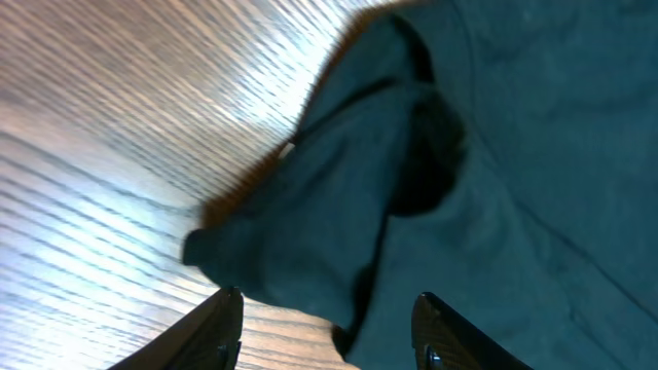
The planar move that aligns the end effector with the black garment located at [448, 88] is 60 mm to the right and 42 mm up.
The gripper's remaining advance to be level with the black garment is 102 mm.
